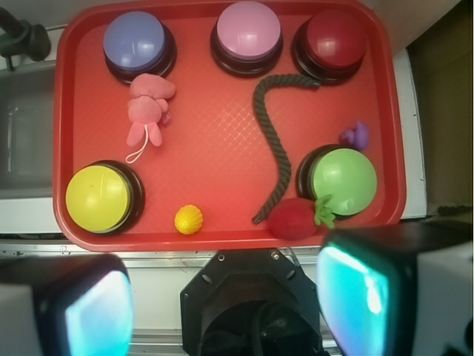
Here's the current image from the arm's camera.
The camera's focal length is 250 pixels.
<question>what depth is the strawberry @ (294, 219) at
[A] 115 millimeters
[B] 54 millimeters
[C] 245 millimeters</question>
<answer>[C] 245 millimeters</answer>
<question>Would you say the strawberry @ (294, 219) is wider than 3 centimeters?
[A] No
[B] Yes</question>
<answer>[B] Yes</answer>
